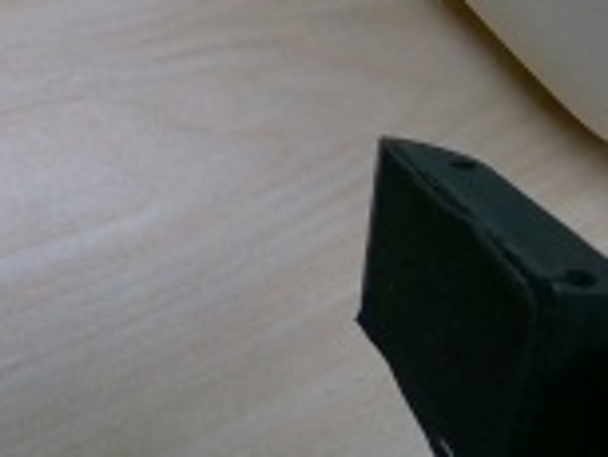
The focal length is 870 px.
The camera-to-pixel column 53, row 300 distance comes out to 14.7 cm.
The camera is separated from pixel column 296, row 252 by 16.7 cm.
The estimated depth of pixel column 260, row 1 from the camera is 19.5 cm.
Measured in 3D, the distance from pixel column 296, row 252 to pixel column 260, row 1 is 6.3 cm.
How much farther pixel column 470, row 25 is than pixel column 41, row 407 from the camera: 7.2 cm.
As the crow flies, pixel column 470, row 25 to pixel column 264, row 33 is 5.0 cm.
